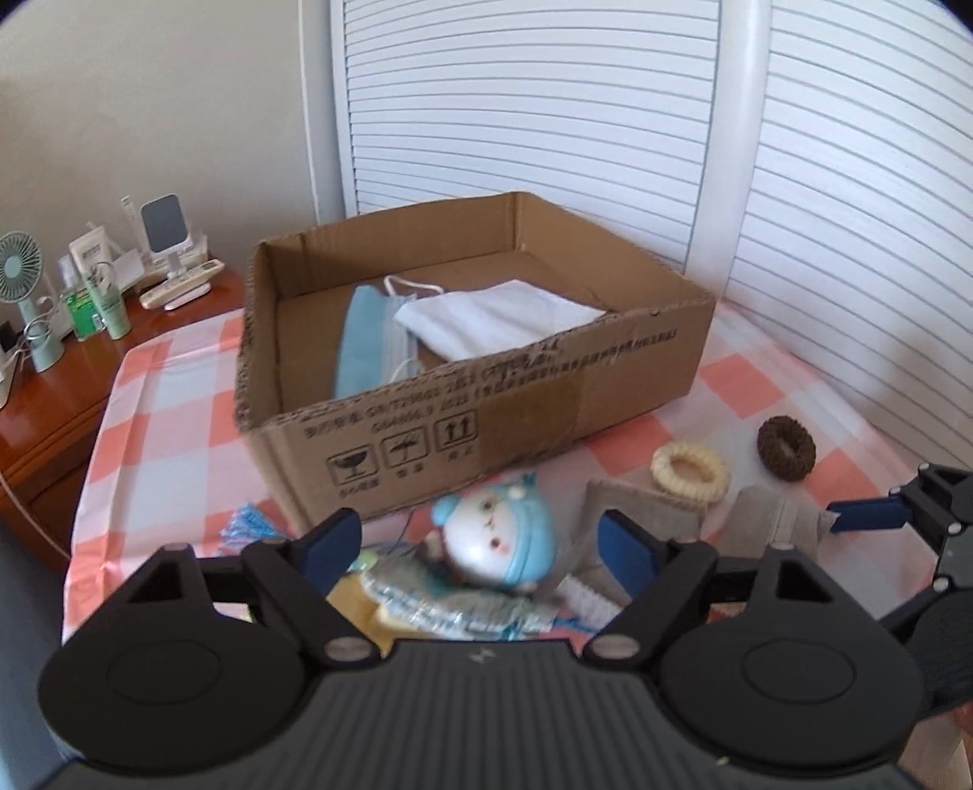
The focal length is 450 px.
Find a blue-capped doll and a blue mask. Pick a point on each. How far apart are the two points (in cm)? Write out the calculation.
Blue-capped doll: pixel (498, 536), depth ≈ 16.9 cm
Blue mask: pixel (380, 352), depth ≈ 26.8 cm
Difference in the image plane ≈ 10.7 cm
Depth difference = 26.8 − 16.9 = 9.9 cm
Distance = √(difference in the image plane² + depth difference²) = √(10.7² + 9.9²) = 14.6 cm
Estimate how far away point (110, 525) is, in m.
0.197
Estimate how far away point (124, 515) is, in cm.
20.6
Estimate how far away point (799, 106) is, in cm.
26.5
